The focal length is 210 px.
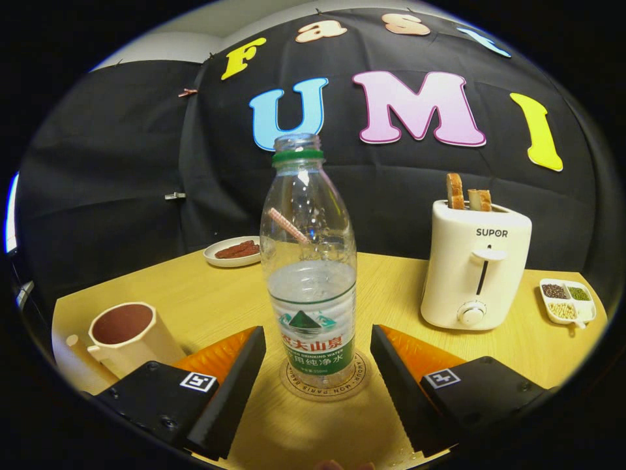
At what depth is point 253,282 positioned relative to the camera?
0.40 meters

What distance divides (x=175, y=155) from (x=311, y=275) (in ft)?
3.72

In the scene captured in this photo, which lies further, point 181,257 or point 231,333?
point 181,257

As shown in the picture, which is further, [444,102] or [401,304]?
[444,102]

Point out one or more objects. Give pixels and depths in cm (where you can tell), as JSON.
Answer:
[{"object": "pale wall", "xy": [176, 44]}, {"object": "light wooden table", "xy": [398, 274], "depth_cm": 37.4}, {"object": "cream toaster", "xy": [475, 267], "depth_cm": 16.8}, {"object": "small white divided dish", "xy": [568, 301]}]

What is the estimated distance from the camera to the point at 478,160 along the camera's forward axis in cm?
37.1

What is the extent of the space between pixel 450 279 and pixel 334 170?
0.46 meters

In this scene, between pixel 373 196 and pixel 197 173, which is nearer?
pixel 373 196

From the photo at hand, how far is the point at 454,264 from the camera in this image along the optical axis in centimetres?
18.3

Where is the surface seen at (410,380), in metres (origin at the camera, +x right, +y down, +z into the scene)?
(0.044, 0.075, 0.066)

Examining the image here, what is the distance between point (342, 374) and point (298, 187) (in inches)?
6.14

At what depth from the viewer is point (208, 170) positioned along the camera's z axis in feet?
2.79

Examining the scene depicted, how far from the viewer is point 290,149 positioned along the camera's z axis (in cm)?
10.2

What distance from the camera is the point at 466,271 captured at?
17.5 cm

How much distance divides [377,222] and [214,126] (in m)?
0.84

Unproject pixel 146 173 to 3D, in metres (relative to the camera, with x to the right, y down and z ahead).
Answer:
(-0.782, -0.338, 0.736)

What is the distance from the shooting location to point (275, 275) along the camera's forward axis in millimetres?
107

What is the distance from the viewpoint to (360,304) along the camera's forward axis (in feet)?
0.97
